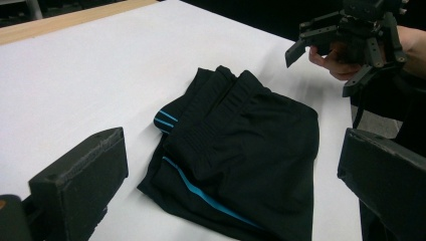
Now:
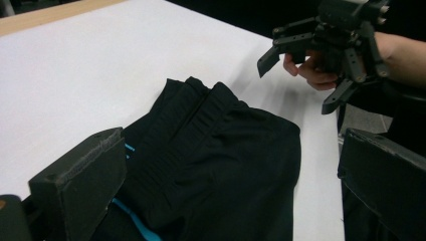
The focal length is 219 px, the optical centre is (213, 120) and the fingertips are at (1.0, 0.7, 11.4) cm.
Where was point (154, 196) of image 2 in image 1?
[197, 155]
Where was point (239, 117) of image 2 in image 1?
[264, 101]
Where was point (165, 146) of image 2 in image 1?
[201, 120]
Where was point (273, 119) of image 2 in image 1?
[294, 104]
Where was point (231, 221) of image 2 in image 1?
[261, 180]
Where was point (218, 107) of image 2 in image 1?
[245, 91]
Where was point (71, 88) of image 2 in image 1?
[113, 75]
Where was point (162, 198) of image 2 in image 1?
[203, 157]
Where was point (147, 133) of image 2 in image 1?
[186, 108]
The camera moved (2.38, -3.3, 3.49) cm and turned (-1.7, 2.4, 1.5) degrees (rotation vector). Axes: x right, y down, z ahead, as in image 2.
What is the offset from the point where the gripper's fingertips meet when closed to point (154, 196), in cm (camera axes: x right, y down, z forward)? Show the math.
Same point in image 1: (197, 155)
Lens distortion: small
Without the rotation = (197, 155) rotated by (1.7, -2.4, -1.5) degrees = (189, 149)
Shift in y = 149 − 196 = -47 px
Pixels from centre = 149 − 120 = 29 px
Depth = (focal length × move down − pixels from centre × move ahead) / shift = (219 × (-3.3) − 29 × 3.49) / (-47) = (-722.7 − 101.21) / (-47) = -823.91 / (-47) = 17.5 cm
Right of the camera = (x − centre x) × depth / focal length = (154 − 213) × 17.5 / 219 = -4.7 cm
Down from the camera = (y − centre y) × depth / focal length = (196 − 120) × 17.5 / 219 = 6.1 cm
From the fingertips = (right, down, depth) − fingertips = (-4.7, 6.1, 17.5) − (1.0, 0.7, 11.4) = (-5.7, 5.4, 6.1) cm
Would the fingertips close on that exact spot? no
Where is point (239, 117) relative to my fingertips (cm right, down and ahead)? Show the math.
Same point in image 1: (264, 101)
Lens distortion: small
Without the rotation = (264, 101) rotated by (1.7, -2.4, -1.5) degrees = (254, 93)
Shift in y = 93 − 117 = -24 px
Pixels from centre = 93 − 120 = -27 px
Depth = (focal length × move down − pixels from centre × move ahead) / shift = (219 × (-3.3) − (-27) × 3.49) / (-24) = (-722.7 − (-94.23)) / (-24) = -628.47 / (-24) = 26.2 cm
Right of the camera = (x − centre x) × depth / focal length = (239 − 213) × 26.2 / 219 = 3.1 cm
Down from the camera = (y − centre y) × depth / focal length = (117 − 120) × 26.2 / 219 = -0.4 cm
From the fingertips = (right, down, depth) − fingertips = (3.1, -0.4, 26.2) − (1.0, 0.7, 11.4) = (2.1, -1.1, 14.8) cm
Would the fingertips close on that exact spot? no
